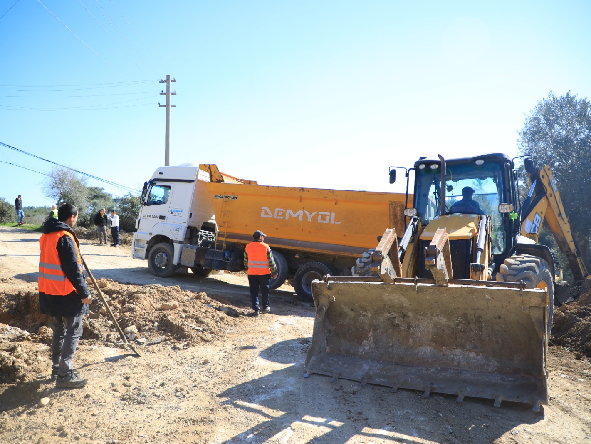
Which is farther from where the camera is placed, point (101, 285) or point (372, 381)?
point (101, 285)

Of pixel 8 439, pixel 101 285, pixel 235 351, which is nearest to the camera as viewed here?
pixel 8 439

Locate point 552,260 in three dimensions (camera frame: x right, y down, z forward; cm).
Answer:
(386, 57, 640)

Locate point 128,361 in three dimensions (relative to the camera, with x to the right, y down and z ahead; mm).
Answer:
(-1906, 1595, 4755)

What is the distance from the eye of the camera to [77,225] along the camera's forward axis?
22.3 meters

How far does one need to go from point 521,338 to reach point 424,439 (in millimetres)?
1470

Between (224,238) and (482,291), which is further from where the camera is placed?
(224,238)

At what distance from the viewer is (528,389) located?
12.4 feet

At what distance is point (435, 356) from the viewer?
430 cm

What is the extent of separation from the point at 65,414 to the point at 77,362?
132 cm

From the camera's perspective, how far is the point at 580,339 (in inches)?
243

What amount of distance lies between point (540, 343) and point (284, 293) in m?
7.84

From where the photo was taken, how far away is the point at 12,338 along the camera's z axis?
5225 millimetres

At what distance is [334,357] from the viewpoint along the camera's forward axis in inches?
183

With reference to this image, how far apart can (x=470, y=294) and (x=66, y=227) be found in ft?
13.1

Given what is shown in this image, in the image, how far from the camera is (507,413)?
3.72 meters

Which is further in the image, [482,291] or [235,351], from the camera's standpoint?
[235,351]

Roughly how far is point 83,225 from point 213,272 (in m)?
13.2

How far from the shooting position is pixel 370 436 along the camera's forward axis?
3.31m

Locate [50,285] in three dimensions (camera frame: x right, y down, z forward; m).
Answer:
(-2.35, 0.60, 3.97)

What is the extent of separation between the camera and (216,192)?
1099cm

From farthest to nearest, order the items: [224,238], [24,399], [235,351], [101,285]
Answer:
[224,238] → [101,285] → [235,351] → [24,399]

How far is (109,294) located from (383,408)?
5.05 m
